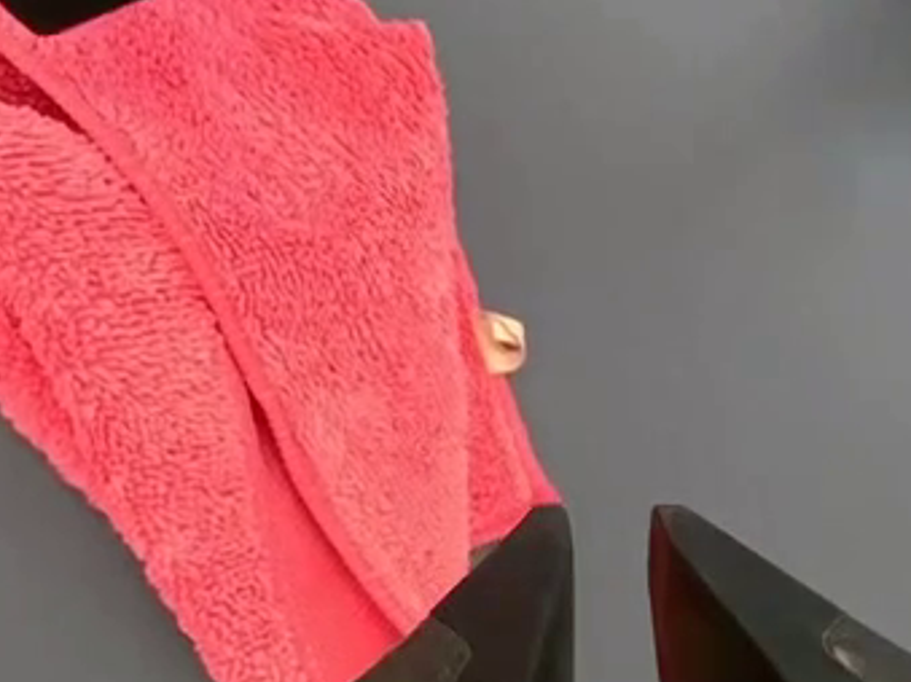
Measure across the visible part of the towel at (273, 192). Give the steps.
True size ≈ 15.4 cm
Edges: (11, 423), (433, 53)
Apparent size = √((433 - 11)² + (423 - 53)²) = 561 px
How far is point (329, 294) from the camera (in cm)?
23.5
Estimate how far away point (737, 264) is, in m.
0.348
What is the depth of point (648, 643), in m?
0.272
